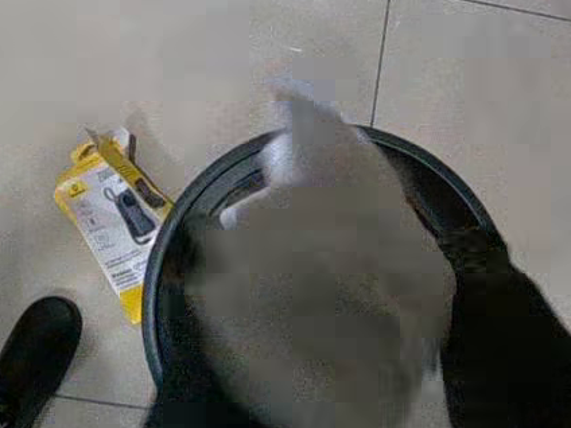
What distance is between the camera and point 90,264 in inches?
23.75

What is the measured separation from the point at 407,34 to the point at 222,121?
0.251 m

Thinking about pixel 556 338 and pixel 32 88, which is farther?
pixel 32 88

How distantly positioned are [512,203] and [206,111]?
375 millimetres

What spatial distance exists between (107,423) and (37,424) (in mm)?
69

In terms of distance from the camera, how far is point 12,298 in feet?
1.975

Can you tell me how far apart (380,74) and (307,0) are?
12.8 cm

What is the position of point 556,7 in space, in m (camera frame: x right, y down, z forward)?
(0.348, -0.266, 0.661)

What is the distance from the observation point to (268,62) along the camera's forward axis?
2.121 ft

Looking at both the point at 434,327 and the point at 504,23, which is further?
the point at 504,23

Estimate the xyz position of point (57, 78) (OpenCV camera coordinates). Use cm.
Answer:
(-25.7, -15.4, 63.6)

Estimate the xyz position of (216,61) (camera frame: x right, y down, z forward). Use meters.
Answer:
(-0.081, -0.180, 0.644)

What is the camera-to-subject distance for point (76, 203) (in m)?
0.602

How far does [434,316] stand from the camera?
6.9 centimetres

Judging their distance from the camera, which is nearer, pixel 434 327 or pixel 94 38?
pixel 434 327

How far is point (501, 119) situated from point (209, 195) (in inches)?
16.71

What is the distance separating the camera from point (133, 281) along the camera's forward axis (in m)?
0.581

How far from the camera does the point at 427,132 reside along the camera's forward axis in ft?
2.092

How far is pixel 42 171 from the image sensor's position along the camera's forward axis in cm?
62.1

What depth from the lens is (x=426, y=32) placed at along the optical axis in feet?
2.149

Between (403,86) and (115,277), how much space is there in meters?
0.392
